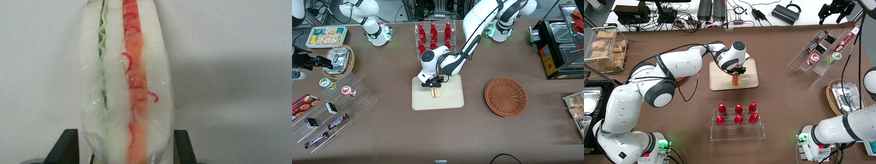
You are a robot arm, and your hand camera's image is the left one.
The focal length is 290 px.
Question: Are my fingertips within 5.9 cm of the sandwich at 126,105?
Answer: yes

